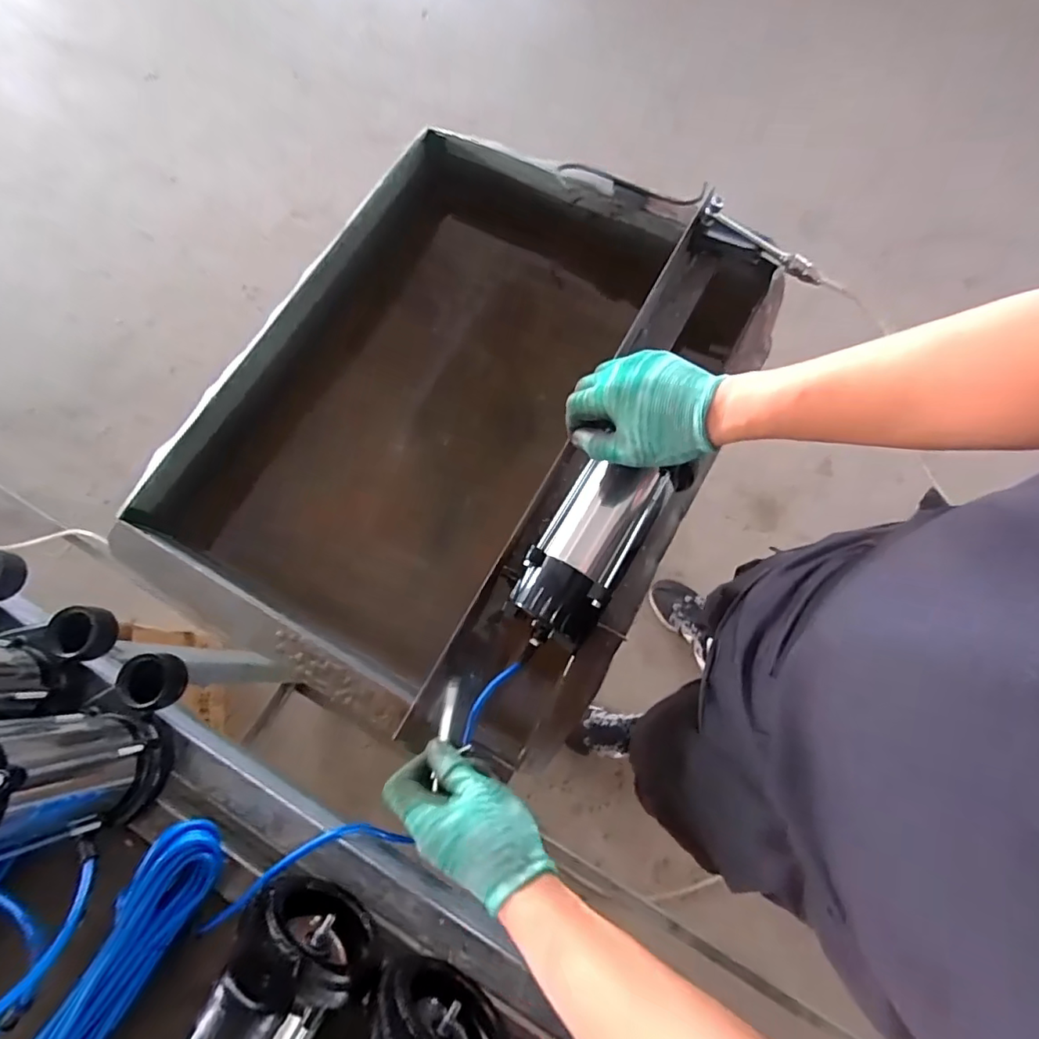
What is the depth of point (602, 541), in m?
0.50
